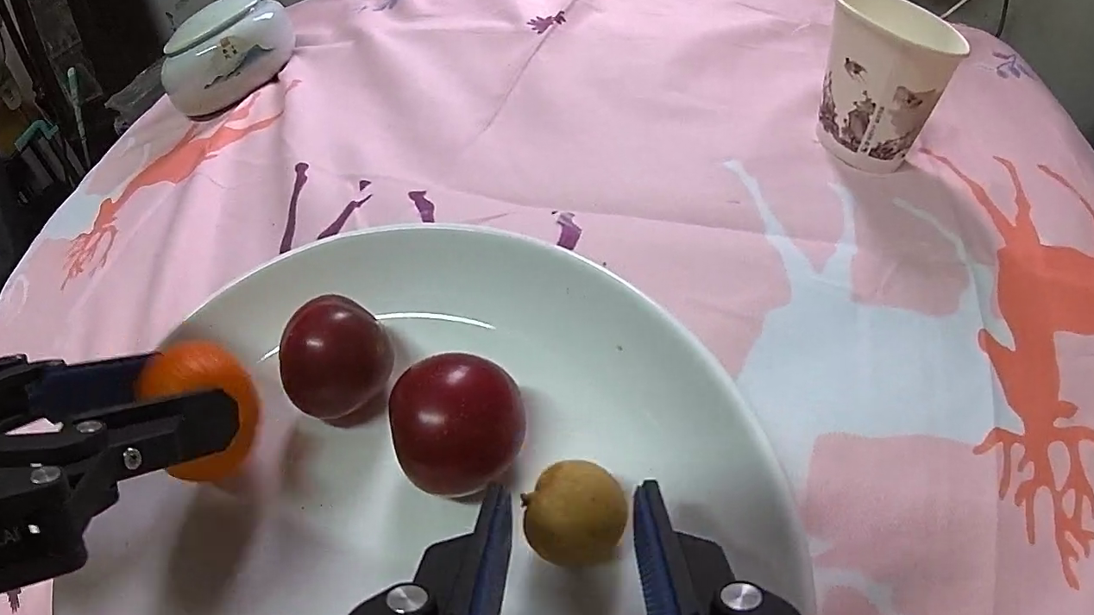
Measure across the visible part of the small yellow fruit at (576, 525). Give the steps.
True span: about 2.9 cm
Endpoints: (576, 460), (576, 569)
Span in the image = 569 - 460 = 109 px
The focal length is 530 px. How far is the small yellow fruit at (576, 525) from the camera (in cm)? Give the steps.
Depth = focal length * true span / span in the image = 530 * 2.9 / 109 = 14.1 cm
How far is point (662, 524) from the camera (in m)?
0.100
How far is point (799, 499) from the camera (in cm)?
14.9
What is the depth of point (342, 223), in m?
0.233
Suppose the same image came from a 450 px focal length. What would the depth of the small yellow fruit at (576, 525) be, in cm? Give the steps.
Depth = focal length * true span / span in the image = 450 * 2.9 / 109 = 12.0 cm
